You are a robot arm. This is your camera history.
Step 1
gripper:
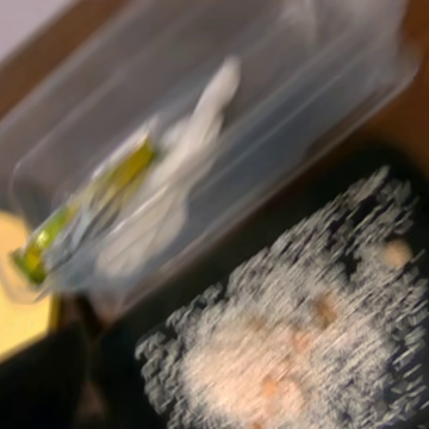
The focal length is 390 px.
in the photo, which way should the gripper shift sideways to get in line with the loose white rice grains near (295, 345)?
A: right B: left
A
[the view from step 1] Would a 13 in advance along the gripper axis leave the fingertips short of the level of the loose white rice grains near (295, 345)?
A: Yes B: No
B
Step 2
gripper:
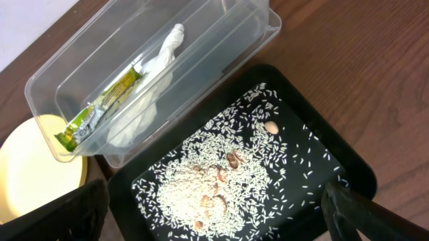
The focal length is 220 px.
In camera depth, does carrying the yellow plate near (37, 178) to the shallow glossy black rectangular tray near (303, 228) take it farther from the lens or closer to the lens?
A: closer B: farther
A
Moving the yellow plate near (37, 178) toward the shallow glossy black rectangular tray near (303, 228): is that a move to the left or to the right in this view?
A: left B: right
B
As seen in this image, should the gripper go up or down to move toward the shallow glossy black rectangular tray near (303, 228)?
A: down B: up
A
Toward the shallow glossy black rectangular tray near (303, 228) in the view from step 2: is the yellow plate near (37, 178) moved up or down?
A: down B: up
A
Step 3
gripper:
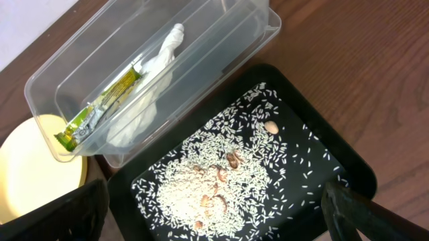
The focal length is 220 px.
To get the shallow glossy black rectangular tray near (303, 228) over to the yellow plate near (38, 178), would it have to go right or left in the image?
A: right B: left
B
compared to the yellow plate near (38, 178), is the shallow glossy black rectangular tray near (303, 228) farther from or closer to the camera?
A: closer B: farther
A
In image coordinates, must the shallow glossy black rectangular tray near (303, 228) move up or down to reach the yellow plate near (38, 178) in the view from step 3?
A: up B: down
A
